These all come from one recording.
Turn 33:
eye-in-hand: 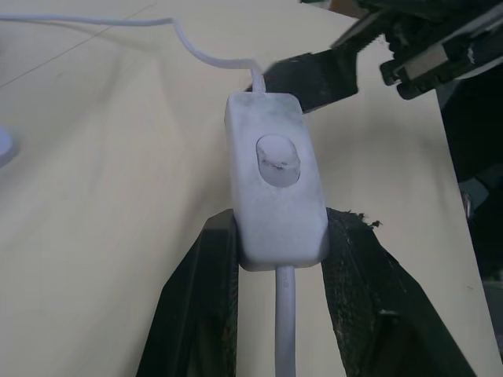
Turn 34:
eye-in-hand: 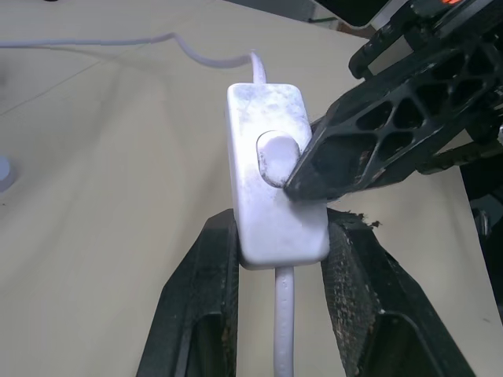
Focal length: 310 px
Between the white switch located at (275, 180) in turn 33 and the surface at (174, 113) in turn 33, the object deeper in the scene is the surface at (174, 113) in turn 33.
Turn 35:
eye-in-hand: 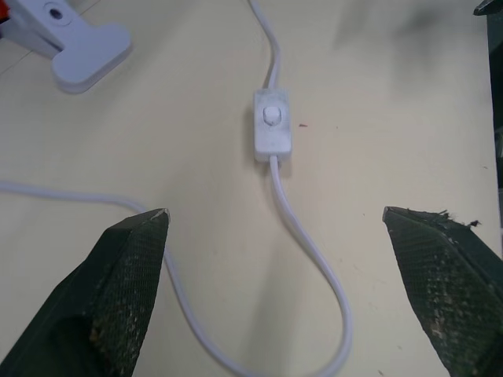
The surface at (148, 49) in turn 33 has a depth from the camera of 350 mm.
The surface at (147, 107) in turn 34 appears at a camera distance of 305 mm.
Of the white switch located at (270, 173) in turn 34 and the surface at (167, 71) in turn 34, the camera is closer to the white switch located at (270, 173) in turn 34.
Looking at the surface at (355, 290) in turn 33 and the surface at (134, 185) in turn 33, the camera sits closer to the surface at (355, 290) in turn 33.
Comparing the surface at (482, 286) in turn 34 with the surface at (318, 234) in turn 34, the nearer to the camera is the surface at (318, 234) in turn 34.
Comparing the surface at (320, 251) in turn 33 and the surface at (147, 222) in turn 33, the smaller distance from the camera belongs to the surface at (320, 251) in turn 33.
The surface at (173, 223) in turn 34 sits 213 mm from the camera.
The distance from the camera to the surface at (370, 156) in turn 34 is 77 mm.
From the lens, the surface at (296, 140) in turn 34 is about 93 mm away.
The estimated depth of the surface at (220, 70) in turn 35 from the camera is 276 mm.
